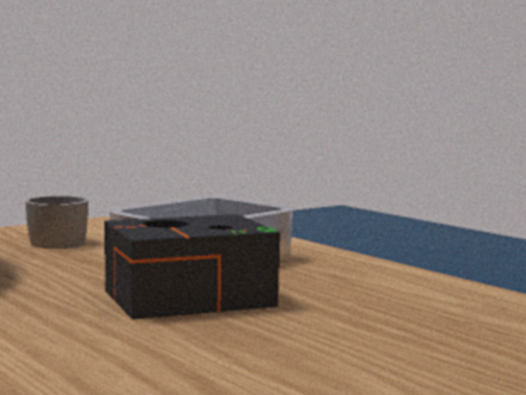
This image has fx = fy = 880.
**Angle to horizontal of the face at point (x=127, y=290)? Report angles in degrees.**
90°

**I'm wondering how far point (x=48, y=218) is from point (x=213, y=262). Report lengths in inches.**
7.3 inches

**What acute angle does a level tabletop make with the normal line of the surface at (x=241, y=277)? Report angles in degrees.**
0°

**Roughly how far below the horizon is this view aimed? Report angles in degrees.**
8°

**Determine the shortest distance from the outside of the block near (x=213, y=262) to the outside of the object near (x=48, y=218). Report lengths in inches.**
4.6 inches

